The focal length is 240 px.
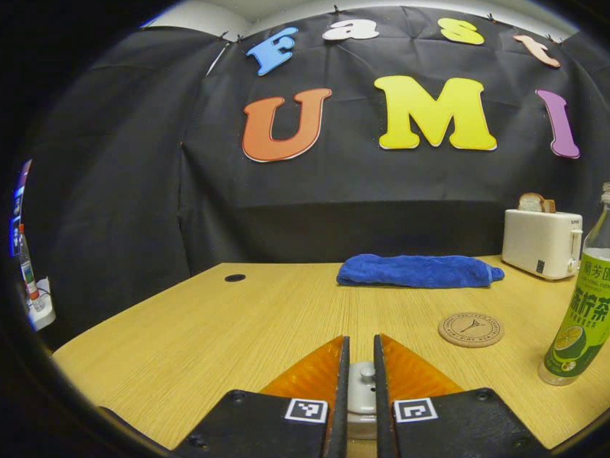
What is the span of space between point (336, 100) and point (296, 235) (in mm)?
481

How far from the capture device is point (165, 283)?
67.3cm

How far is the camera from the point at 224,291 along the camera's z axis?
443 millimetres

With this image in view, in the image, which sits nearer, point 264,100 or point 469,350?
point 469,350

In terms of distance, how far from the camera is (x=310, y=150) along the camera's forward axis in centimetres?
62.7

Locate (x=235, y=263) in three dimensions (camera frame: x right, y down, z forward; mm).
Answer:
(-217, 116, 686)

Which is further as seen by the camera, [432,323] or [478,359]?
[432,323]

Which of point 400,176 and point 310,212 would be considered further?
point 310,212

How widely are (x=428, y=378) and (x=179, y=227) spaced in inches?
33.28

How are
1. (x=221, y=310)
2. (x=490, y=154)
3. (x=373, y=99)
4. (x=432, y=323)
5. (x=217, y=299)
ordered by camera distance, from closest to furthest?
(x=432, y=323)
(x=221, y=310)
(x=217, y=299)
(x=490, y=154)
(x=373, y=99)

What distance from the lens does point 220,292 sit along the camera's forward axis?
43.8 cm

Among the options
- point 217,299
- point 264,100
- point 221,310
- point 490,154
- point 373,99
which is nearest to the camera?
point 221,310

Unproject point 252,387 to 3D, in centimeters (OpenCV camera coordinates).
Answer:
(-6.1, 16.4, 16.6)

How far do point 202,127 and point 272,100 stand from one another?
0.927 feet

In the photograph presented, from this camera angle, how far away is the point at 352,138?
0.585 meters

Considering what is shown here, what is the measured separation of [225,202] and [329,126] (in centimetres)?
40.9

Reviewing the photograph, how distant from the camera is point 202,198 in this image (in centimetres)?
75.1

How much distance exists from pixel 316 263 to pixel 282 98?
0.631 m

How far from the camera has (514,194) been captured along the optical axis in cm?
41.5

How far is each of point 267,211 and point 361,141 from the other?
34.3 cm

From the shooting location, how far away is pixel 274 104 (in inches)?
27.25

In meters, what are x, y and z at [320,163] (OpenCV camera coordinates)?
(0.036, -0.203, 0.613)

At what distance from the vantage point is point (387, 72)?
1.768ft
